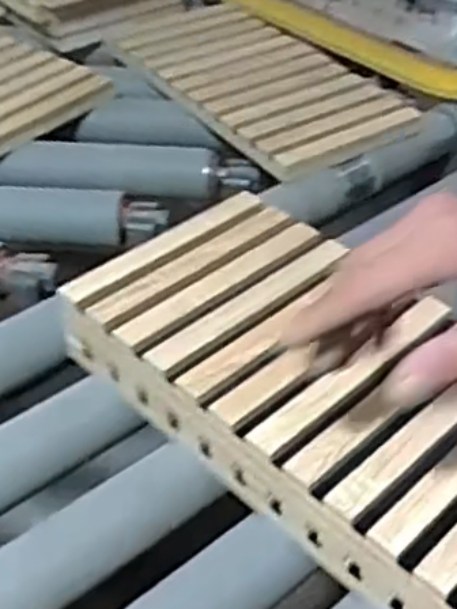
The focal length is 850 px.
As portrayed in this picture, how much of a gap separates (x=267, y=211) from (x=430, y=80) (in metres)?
0.36

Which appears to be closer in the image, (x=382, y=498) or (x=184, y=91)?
(x=382, y=498)

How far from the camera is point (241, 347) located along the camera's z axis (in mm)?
552

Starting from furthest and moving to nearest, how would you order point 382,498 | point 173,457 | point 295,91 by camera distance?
point 295,91, point 173,457, point 382,498

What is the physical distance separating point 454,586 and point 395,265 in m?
0.18

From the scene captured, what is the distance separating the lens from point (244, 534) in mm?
546

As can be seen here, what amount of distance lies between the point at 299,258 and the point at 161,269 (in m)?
0.10

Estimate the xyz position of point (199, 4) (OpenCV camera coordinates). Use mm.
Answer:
(-37, -383, 1090)

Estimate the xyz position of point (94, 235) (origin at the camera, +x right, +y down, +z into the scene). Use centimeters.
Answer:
(-12.6, -6.5, 81.6)

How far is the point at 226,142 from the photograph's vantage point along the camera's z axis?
0.88 meters

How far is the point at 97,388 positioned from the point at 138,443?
55 mm

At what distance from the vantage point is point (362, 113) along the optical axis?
863mm

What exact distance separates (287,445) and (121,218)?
37.8 cm

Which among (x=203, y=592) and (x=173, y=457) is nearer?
(x=203, y=592)

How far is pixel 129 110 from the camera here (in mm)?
916

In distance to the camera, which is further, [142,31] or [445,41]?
[142,31]

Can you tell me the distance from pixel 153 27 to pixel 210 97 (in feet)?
0.59

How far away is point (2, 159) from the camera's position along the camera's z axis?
0.84m

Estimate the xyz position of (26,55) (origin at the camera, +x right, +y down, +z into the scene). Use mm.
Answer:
(-228, -283, 981)

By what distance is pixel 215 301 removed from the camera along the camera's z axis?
23.53 inches

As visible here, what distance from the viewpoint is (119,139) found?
889 millimetres

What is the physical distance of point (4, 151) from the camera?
0.85m

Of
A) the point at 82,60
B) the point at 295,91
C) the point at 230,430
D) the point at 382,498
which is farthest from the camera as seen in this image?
the point at 82,60
